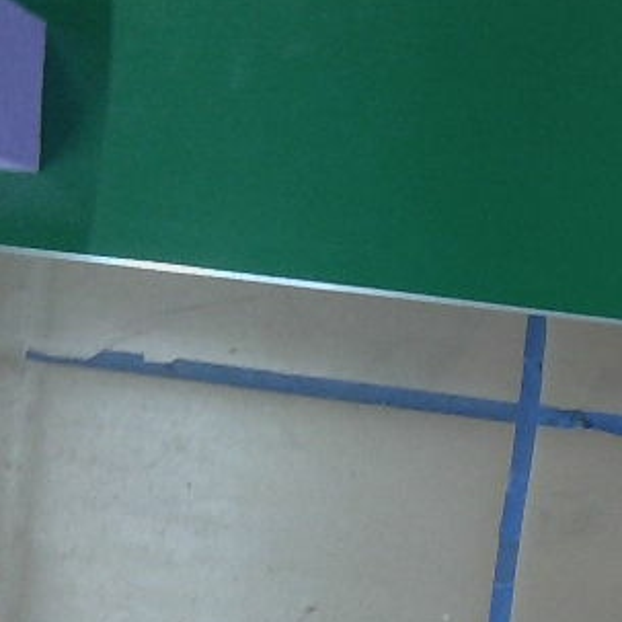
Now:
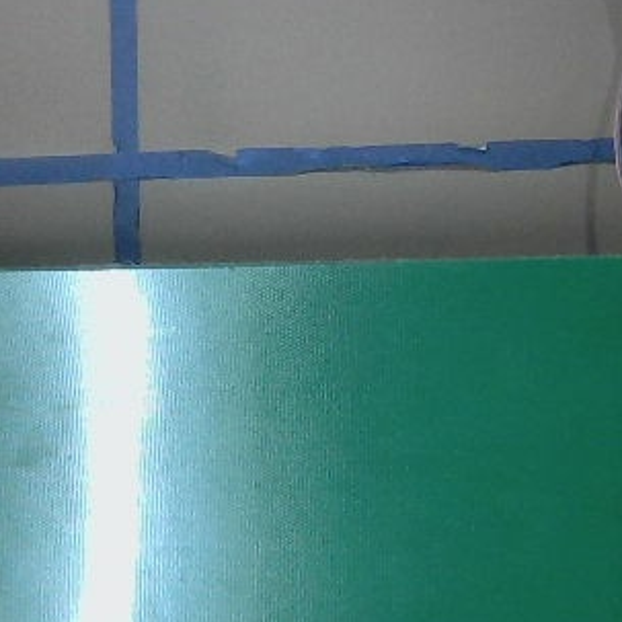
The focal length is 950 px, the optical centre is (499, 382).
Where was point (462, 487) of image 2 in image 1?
out of view
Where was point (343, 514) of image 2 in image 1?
out of view
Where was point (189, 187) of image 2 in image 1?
out of view
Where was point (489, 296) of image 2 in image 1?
out of view
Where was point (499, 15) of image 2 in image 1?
out of view
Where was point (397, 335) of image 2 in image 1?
out of view
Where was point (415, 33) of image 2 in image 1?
out of view
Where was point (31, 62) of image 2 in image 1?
out of view
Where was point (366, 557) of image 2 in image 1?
out of view
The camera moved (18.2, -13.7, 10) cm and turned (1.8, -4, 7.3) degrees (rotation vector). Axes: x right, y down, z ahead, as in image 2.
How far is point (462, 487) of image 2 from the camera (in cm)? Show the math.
In image 1: out of view, so can't triangulate
Depth ≈ 26.4 cm
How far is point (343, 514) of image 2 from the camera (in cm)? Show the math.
In image 1: out of view, so can't triangulate
Depth ≈ 26.8 cm
